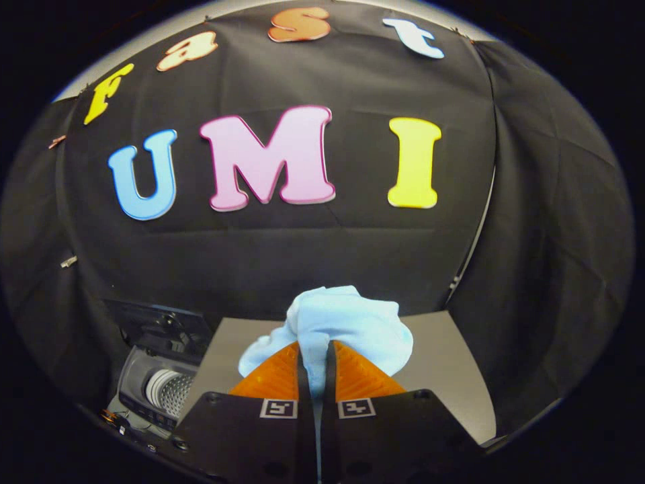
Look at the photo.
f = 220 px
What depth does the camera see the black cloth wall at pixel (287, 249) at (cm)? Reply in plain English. Roughly 62.2 cm.
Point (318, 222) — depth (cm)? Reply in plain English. 59.2 cm or so.
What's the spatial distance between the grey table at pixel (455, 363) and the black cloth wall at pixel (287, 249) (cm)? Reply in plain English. It's about 52.4 cm.
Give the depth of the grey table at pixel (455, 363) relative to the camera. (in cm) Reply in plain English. That's 20.2 cm.
